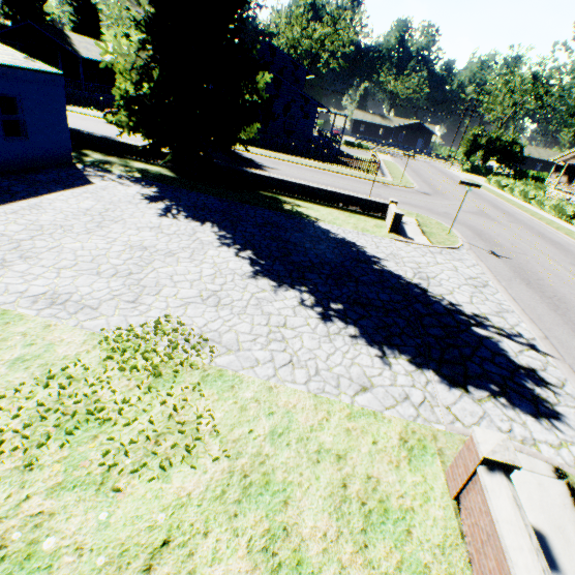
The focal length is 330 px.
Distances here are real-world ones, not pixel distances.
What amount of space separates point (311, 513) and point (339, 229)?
11554 mm

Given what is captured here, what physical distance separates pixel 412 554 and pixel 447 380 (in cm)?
350

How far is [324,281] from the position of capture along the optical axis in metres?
9.30

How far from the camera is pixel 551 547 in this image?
3854 millimetres

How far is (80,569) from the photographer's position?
3.05 m

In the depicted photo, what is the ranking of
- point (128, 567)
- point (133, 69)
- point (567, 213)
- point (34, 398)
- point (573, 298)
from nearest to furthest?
1. point (128, 567)
2. point (34, 398)
3. point (573, 298)
4. point (133, 69)
5. point (567, 213)

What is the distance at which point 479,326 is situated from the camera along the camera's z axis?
8.49 m

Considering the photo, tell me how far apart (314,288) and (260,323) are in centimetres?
240

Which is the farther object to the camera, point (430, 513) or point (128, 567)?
point (430, 513)

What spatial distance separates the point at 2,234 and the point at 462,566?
11.1 metres

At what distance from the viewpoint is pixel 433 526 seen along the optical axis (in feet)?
12.9

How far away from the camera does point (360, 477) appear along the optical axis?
433cm

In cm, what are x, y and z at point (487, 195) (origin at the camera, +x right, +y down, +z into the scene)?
(2050, -934, 3369)

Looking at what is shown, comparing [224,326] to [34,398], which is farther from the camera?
[224,326]

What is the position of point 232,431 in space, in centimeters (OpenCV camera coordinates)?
(-77, 202, 460)

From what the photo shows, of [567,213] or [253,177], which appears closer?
[253,177]

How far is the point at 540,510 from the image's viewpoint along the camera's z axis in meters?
4.25

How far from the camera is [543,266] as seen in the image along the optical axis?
580 inches

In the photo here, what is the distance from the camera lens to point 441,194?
28.0m

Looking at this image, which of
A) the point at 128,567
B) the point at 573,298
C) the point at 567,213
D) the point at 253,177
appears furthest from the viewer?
the point at 567,213

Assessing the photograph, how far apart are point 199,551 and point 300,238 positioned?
994cm

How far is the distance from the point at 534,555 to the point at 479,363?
14.7 ft

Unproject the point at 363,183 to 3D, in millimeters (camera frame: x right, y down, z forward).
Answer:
(5914, -8039, 25706)
